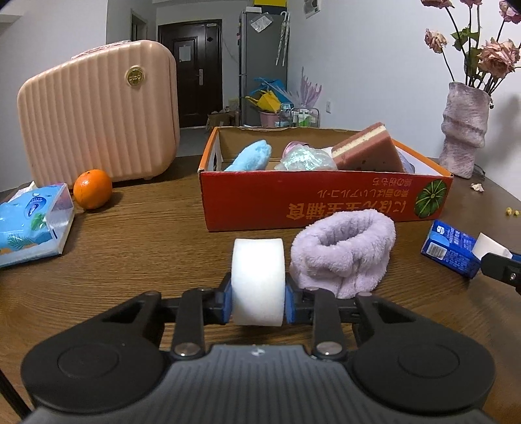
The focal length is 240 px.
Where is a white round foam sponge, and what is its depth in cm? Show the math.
Position in the image: (257, 261)
Edge pixels: (258, 239), (258, 325)
Apparent size = 325 - 239 = 86 px
Real size: about 5.1 cm
Depth = focal length * real size / apparent size = 240 * 5.1 / 86 = 14.2 cm
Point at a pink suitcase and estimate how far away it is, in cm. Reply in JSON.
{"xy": [104, 109], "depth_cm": 28.7}
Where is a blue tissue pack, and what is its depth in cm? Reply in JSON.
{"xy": [447, 246], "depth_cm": 19.6}
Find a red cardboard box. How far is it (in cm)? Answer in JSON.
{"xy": [268, 199], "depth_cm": 24.1}
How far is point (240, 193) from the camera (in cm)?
23.4
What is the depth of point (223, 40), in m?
3.530
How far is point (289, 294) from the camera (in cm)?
11.9
